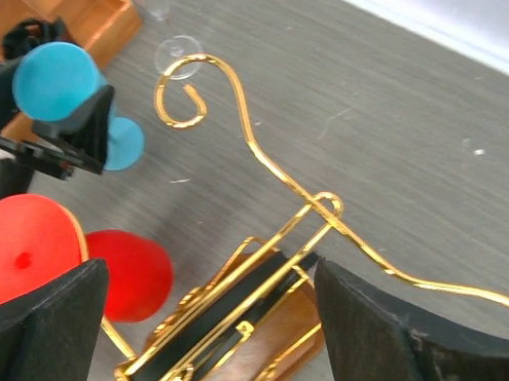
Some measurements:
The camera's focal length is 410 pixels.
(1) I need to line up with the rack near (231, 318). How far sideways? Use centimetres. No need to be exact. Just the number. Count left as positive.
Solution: -1
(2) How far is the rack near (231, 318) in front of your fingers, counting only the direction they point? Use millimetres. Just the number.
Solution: 8
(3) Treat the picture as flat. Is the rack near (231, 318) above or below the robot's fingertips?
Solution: below
